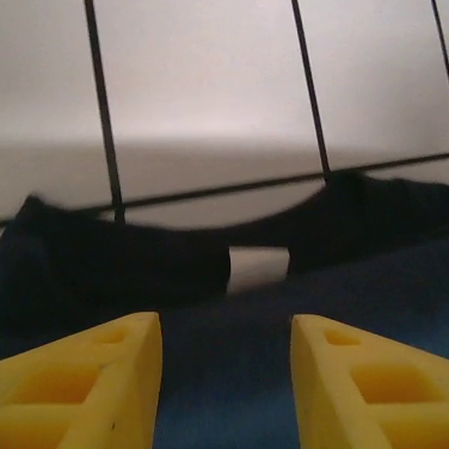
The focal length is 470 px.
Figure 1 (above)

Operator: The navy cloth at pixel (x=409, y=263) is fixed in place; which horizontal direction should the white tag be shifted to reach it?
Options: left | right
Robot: right
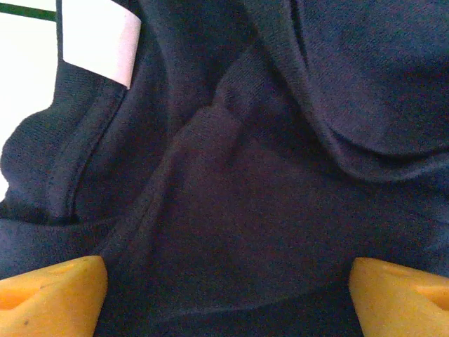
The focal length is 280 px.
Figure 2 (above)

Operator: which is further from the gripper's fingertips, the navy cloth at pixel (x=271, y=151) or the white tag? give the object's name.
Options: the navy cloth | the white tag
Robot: the white tag
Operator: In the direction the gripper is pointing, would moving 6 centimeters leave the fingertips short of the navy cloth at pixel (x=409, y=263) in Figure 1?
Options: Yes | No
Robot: Yes
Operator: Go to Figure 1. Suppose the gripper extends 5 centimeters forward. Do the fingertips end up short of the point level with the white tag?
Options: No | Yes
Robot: Yes
